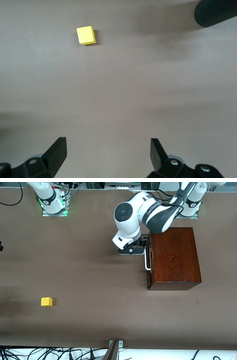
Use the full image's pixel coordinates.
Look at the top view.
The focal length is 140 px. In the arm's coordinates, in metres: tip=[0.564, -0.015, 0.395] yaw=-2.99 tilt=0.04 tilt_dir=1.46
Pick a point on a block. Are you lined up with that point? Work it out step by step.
Block: at (86, 36)
Going straight down, the gripper lands at: (116, 88)
Offset right in the picture ≈ -0.098 m
Offset up in the picture ≈ 0.185 m
Picture right, in the arm's axes = (cos(yaw), sin(yaw)) = (cos(-2.99), sin(-2.99)) = (-0.989, -0.151)
Picture up, in the arm's axes = (-sin(yaw), cos(yaw)) = (0.151, -0.989)
Move = offset right × picture right + offset up × picture up = -0.098 × (-0.989, -0.151) + 0.185 × (0.151, -0.989) = (0.125, -0.168) m
Goal = tip + move = (0.564, -0.015) + (0.125, -0.168) = (0.689, -0.183) m
Length of the move = √(0.125² + (-0.168)²) = 0.209 m
Lined up (within 0.02 m)? 0.209 ≥ 0.02, so no
